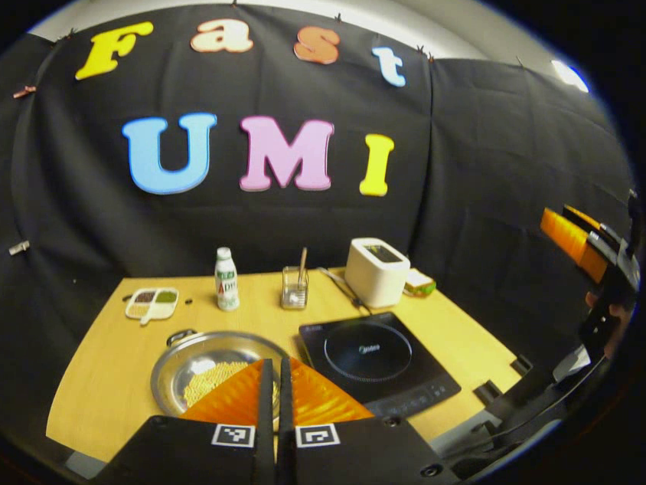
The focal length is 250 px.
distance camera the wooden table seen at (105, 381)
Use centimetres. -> 28.9 centimetres
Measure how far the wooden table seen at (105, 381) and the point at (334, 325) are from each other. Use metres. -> 0.578 metres
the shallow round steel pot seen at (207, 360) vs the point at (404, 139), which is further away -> The point at (404, 139)
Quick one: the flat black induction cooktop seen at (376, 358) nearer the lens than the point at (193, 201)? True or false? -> True
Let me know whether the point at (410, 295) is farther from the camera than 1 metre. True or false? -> False
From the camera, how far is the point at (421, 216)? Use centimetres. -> 122.0 centimetres
